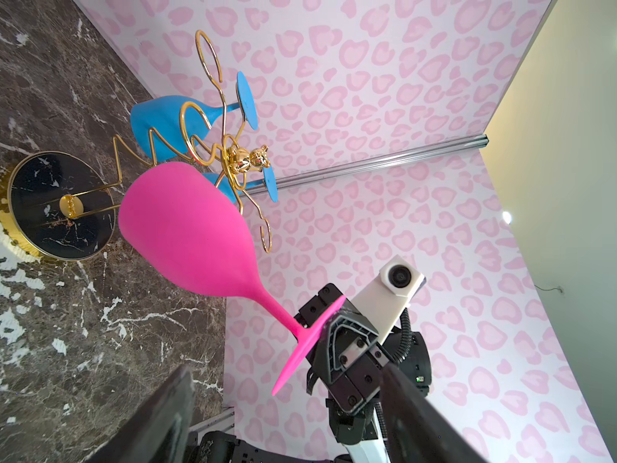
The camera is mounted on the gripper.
Pixel column 199, row 124 and pixel column 227, row 292: which one is nearer to the camera? Reply in plain English.
=> Pixel column 227, row 292, by the look of it.
Pixel column 399, row 34 and pixel column 357, row 195: which one is nearer to the camera? Reply in plain English.
=> Pixel column 399, row 34, by the look of it.
Pixel column 404, row 364 and pixel column 388, row 174: which one is nearer to the camera? Reply in plain English.
=> Pixel column 404, row 364, by the look of it.
